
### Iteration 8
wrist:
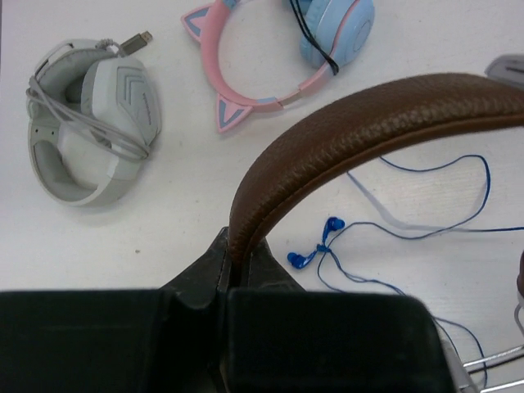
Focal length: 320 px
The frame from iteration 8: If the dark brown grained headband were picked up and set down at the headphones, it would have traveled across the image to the left.
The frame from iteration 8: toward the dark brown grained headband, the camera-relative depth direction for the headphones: closer

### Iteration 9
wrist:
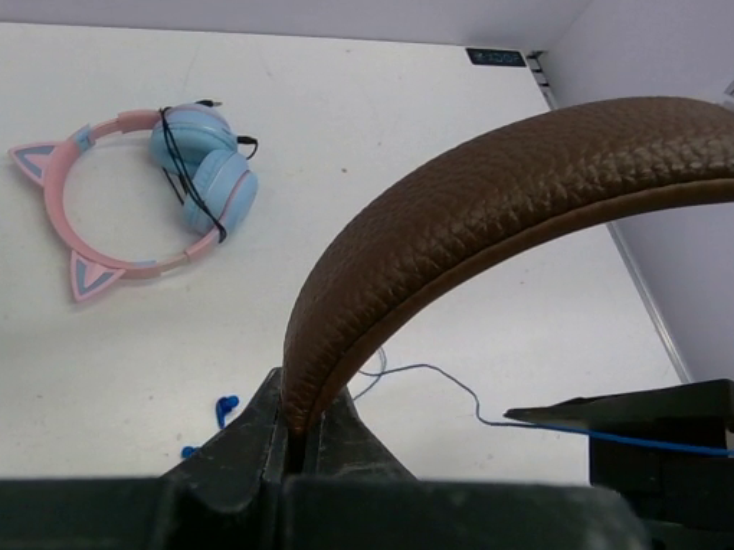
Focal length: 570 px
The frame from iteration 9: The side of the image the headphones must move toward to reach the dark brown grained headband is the right.
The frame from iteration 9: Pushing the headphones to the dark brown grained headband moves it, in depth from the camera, closer
